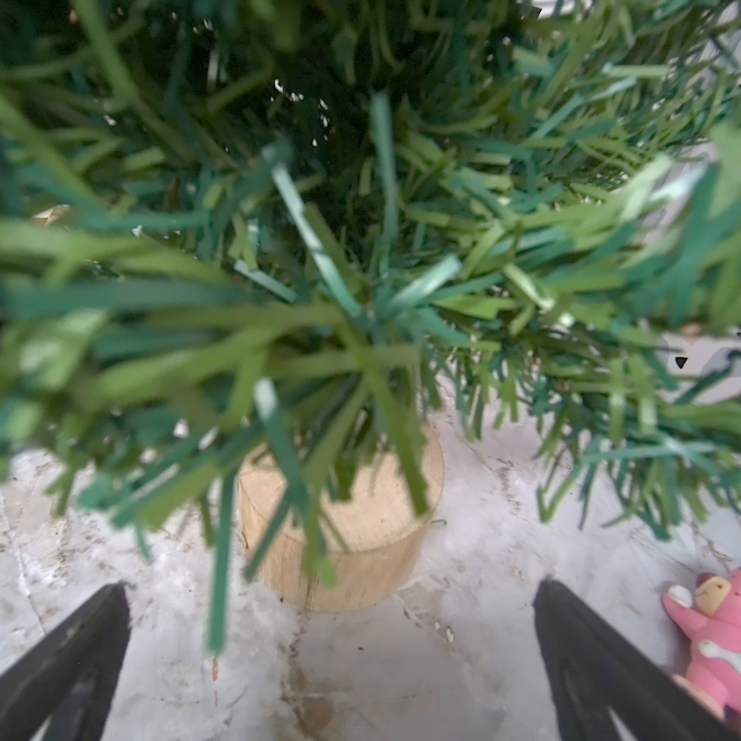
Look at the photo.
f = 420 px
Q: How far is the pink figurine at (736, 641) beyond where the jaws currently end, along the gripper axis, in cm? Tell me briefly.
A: Around 4.4 cm forward.
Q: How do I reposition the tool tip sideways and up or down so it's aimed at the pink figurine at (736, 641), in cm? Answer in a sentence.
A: Move 16.4 cm to the right and 8.1 cm down to align with the pink figurine at (736, 641).
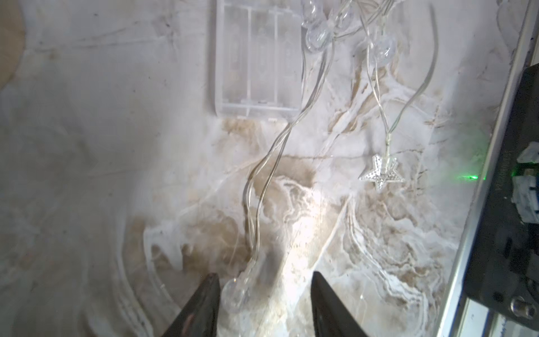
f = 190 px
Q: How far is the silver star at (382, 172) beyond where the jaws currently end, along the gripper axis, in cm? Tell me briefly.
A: Around 6.3 cm forward.
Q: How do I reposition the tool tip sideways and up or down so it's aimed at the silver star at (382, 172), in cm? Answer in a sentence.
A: Move 8.6 cm to the right and 2.7 cm up to align with the silver star at (382, 172).
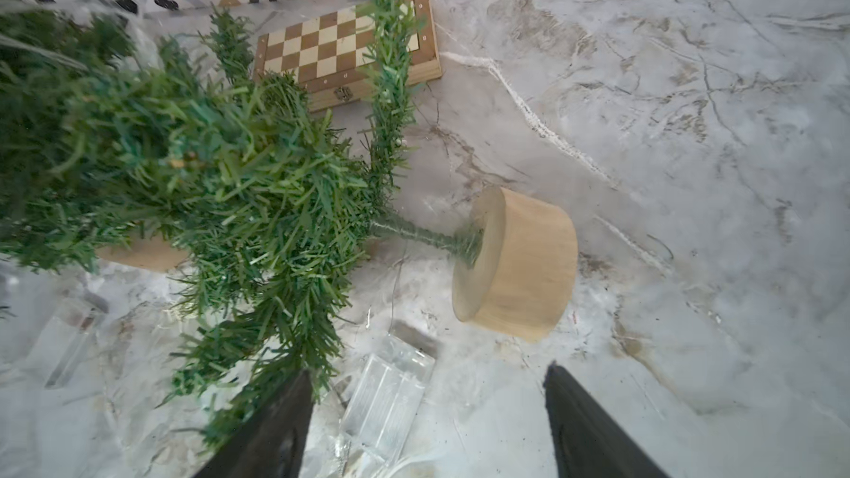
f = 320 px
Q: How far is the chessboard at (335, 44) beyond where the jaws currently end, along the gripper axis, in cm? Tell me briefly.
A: Around 37.4 cm forward.
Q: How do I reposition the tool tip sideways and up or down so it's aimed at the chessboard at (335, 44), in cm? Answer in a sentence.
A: Move 12.0 cm to the left and 7.6 cm up to align with the chessboard at (335, 44).
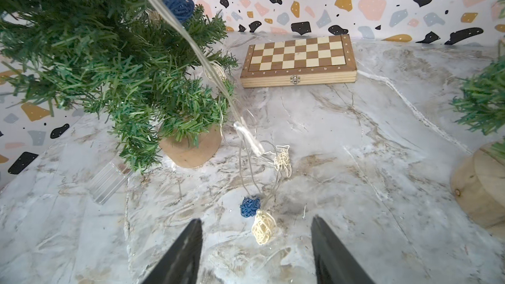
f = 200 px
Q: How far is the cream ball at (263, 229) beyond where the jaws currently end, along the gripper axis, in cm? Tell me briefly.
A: Around 11.4 cm forward.
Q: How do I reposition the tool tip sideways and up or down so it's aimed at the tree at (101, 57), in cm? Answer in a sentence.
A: Move 14.0 cm to the left and 5.3 cm up to align with the tree at (101, 57).
